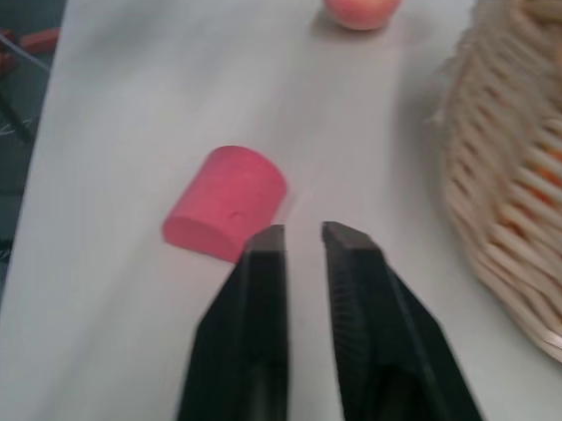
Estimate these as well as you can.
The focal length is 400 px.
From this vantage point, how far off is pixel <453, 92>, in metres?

~0.174 m

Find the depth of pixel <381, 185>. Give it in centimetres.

~19.0 cm

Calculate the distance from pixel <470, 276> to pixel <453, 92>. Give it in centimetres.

~8.1 cm

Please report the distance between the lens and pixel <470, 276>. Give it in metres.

~0.161 m

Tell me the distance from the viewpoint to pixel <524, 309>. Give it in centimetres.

~13.9 cm

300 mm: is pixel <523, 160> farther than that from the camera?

No

